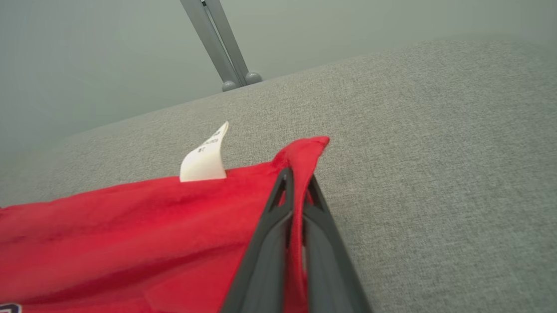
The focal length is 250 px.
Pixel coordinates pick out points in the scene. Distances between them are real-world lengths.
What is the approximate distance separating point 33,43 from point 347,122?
2.258ft

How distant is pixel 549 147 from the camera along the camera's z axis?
15.2 cm

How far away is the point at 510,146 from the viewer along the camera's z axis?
16.0 centimetres

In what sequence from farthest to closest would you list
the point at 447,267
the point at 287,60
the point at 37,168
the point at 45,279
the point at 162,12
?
the point at 287,60 → the point at 162,12 → the point at 37,168 → the point at 45,279 → the point at 447,267

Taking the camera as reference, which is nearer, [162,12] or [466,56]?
[466,56]

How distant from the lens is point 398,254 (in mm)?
134

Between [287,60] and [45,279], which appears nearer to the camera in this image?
[45,279]

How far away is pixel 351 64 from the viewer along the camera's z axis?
0.955 ft

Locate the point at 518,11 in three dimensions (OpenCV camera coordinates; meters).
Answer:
(0.535, -0.324, 0.500)

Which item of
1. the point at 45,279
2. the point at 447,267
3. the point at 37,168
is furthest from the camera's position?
the point at 37,168

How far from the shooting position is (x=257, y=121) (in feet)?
0.82

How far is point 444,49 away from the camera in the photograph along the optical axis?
10.28 inches

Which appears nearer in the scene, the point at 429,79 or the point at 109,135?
the point at 429,79

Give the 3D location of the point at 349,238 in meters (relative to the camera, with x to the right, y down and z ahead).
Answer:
(0.042, 0.049, 0.146)

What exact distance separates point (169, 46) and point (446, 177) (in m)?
0.58

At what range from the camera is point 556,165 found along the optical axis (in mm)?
143

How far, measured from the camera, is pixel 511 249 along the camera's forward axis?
0.12 m

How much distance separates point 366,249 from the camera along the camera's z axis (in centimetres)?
13.9

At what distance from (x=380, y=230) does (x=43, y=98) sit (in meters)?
0.81

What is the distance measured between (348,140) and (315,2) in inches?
16.23

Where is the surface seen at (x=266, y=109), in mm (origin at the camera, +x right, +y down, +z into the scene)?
(-13, -49, 261)

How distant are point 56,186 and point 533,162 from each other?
1.401ft

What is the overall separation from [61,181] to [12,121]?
2.003ft
